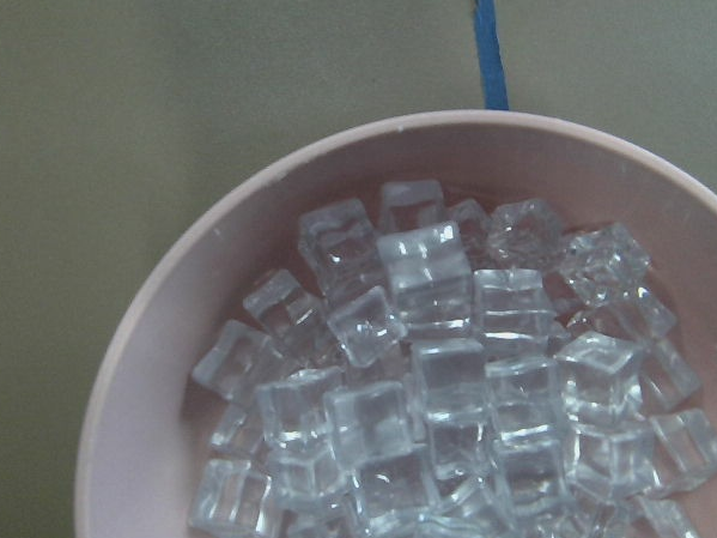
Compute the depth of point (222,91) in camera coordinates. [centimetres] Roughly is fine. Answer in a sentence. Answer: The distance between the lens and point (222,91) is 24 centimetres.
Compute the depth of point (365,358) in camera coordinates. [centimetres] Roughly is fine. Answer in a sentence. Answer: The distance between the lens and point (365,358) is 18 centimetres.
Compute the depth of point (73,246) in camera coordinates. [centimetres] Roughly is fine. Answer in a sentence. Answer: The distance between the lens and point (73,246) is 24 centimetres.
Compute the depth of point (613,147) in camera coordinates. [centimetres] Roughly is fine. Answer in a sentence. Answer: The distance between the lens and point (613,147) is 14 centimetres.
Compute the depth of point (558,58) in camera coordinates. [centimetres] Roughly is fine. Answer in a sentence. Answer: The distance between the lens and point (558,58) is 24 centimetres.
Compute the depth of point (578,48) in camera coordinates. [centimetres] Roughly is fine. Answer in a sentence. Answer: The distance between the lens and point (578,48) is 24 centimetres.
